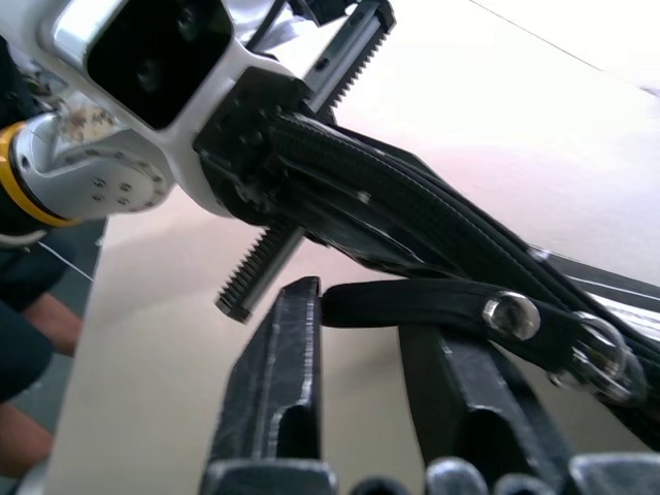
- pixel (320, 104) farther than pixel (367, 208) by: 37 millimetres
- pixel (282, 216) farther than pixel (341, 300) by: 42 millimetres
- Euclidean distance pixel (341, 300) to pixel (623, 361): 49 millimetres
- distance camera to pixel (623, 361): 65 millimetres
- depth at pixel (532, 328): 67 millimetres
